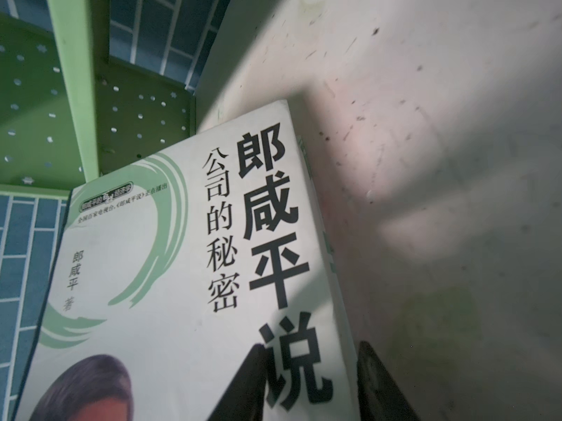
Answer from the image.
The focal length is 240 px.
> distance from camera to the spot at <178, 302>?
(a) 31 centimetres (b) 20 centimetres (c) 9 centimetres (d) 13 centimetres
d
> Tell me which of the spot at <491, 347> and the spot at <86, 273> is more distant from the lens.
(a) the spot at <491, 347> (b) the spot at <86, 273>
b
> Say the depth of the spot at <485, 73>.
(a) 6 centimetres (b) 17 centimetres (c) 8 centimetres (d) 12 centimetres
c
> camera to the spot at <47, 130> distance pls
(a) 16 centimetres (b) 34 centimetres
b
